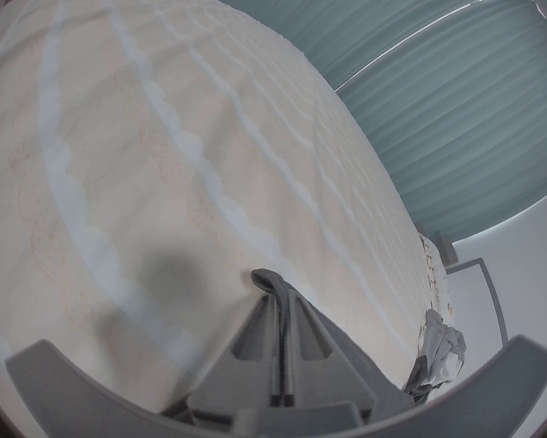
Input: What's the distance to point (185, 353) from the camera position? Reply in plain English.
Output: The camera is separated from point (185, 353) by 64mm.
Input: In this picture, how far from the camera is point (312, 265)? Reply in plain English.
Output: The image puts point (312, 265) at a depth of 141mm.
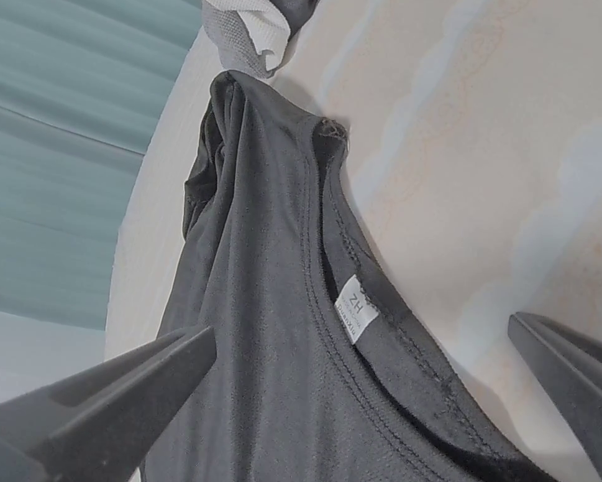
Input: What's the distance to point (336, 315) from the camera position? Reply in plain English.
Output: The camera is separated from point (336, 315) by 126mm.
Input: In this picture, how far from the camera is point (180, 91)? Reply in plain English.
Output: The image puts point (180, 91) at a depth of 806mm.
